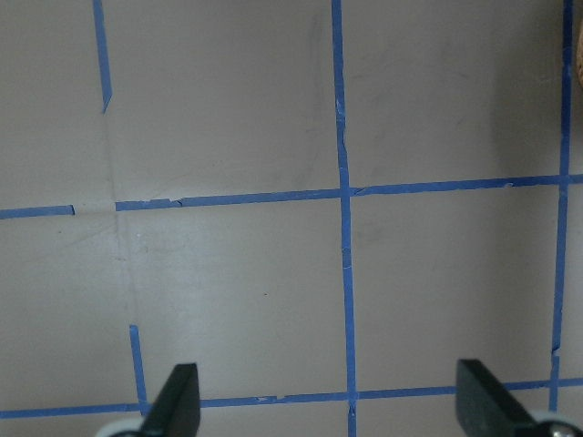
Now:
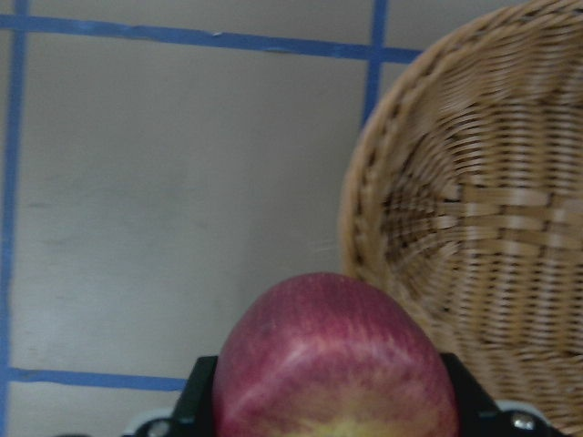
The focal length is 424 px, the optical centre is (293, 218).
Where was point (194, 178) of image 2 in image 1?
[458, 45]
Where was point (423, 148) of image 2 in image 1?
out of view
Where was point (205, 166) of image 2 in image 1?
[465, 35]
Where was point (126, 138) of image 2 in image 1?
[412, 23]
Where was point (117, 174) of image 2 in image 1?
[408, 49]
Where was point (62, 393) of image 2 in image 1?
[381, 202]
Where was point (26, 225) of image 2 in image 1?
[351, 92]
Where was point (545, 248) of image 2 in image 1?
out of view
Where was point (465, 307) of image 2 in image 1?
out of view
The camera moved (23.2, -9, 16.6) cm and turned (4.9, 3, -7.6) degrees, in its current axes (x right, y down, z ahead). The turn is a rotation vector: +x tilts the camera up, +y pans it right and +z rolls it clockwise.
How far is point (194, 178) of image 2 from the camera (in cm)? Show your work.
Match in image 1: (458, 45)
Lens distortion: small
With the camera's turn undone = (458, 45) rotated by (-4.9, -3, 7.6) degrees = (447, 109)
Parallax in x = 447 − 194 = 253 px
Pixels from centre = 447 − 293 = 154 px
Depth = (focal length × move right − pixels from centre × move ahead) / parallax = (424 × 23.2 − 154 × 16.6) / 253 = (9836.8 − 2556.4) / 253 = 7280.4 / 253 = 28.8 cm
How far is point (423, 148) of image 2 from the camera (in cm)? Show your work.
Match in image 1: out of view, so can't triangulate
Depth by eye ≈ 28.0 cm
